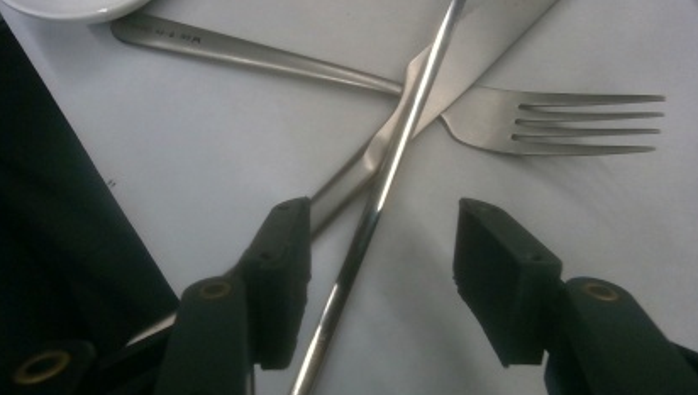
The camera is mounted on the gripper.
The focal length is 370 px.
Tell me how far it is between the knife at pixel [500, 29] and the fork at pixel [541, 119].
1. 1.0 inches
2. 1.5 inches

2.

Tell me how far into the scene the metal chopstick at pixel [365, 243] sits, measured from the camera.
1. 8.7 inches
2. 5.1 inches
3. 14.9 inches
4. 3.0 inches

2.

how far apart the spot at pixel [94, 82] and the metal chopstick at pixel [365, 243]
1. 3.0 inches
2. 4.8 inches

2.

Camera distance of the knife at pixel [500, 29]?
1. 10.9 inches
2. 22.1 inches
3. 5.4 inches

3.

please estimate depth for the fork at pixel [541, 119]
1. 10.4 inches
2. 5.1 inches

2.

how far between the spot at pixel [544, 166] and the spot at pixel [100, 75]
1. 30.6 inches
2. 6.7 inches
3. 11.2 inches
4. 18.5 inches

2.

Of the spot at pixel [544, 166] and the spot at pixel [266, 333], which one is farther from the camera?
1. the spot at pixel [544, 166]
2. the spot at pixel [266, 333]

1.

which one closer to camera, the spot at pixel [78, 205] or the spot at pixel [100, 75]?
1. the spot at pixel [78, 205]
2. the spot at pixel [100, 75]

2.

